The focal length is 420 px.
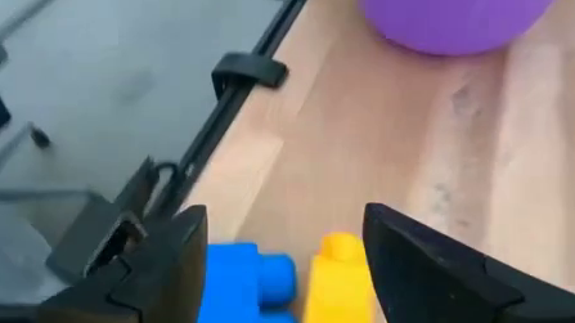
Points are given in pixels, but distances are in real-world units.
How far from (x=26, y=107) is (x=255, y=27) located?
0.971 meters

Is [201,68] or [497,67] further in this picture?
[201,68]

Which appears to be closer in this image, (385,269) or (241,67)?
(385,269)

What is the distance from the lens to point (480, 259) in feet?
0.251

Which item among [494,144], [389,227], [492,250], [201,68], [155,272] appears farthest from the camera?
[201,68]

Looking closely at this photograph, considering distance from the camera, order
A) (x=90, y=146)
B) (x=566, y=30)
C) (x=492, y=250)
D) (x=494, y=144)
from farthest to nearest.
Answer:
1. (x=90, y=146)
2. (x=566, y=30)
3. (x=494, y=144)
4. (x=492, y=250)

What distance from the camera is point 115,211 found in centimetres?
21.8

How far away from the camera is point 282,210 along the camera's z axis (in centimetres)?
27.4

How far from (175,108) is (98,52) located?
1.709 ft

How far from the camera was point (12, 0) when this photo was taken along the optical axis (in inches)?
76.81

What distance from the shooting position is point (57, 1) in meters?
1.926

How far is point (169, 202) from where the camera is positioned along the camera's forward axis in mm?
278

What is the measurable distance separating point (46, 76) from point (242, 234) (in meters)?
1.682

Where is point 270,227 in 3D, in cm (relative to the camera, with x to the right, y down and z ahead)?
(-1.2, 4.2, 26.7)

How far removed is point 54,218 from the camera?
1.162 meters

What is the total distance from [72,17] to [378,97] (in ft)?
6.417

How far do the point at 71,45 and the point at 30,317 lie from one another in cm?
198.3

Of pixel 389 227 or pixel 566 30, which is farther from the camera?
pixel 566 30

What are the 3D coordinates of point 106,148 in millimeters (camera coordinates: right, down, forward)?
(-620, -43, 1362)

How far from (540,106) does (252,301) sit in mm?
256

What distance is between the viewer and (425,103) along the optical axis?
12.83 inches

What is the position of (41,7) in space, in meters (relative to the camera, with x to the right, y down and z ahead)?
(-1.209, -0.760, 1.902)

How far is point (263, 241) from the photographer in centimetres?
26.2
